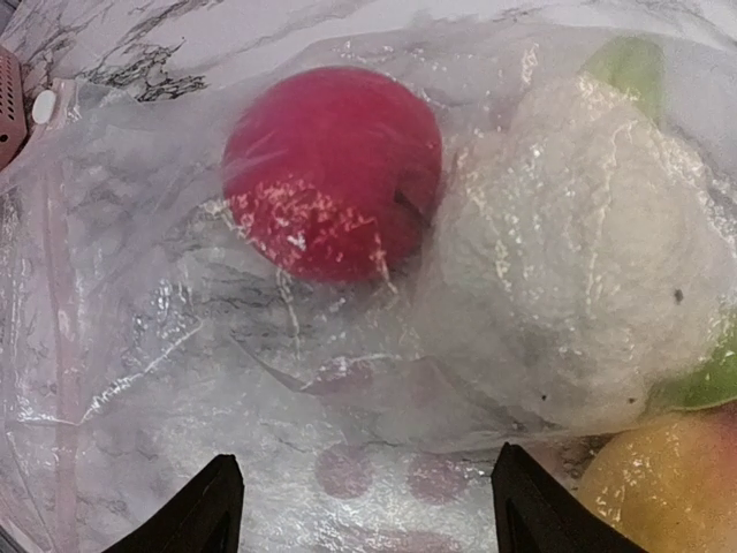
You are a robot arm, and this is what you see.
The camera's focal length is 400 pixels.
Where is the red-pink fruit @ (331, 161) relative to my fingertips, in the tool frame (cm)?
1.0 cm to the left, 6.7 cm up and 4.9 cm forward.

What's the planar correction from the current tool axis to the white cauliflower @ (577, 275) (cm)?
5.1 cm to the right and 4.8 cm up.

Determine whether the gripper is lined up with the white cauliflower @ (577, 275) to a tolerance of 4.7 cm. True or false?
False.

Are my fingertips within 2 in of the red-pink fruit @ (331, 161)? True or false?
False.

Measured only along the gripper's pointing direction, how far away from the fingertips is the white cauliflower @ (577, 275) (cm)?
1.7 cm.

